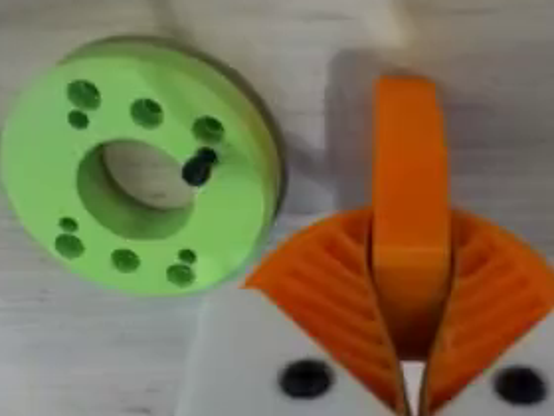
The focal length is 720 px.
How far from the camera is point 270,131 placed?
0.786ft

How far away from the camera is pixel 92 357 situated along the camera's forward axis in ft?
1.029

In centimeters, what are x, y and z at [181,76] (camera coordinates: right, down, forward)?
(-2.8, -3.9, 22.2)

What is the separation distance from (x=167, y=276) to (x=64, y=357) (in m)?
0.083

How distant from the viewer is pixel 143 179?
262mm

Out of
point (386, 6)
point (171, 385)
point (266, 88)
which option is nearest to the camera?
point (386, 6)

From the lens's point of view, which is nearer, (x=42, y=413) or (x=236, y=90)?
(x=236, y=90)

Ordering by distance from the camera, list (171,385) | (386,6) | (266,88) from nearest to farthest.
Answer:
(386,6)
(266,88)
(171,385)

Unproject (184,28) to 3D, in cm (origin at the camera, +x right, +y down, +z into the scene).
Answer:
(-2.8, -5.6, 23.3)

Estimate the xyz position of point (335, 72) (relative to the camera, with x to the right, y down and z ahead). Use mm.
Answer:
(19, -44, 232)

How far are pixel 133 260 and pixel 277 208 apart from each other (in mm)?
54

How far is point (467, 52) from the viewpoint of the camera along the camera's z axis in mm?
221

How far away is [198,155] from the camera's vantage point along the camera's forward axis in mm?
226

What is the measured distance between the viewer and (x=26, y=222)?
25.8 cm

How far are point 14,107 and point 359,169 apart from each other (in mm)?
109

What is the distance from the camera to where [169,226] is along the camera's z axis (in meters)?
0.257

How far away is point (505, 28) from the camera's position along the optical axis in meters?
0.215

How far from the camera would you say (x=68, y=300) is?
299 millimetres

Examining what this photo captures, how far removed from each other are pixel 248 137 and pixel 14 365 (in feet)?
0.528

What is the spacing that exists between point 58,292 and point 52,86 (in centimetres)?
9.8

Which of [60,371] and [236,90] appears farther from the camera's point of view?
[60,371]

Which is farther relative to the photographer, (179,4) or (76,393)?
(76,393)

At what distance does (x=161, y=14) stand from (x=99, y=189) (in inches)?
2.49
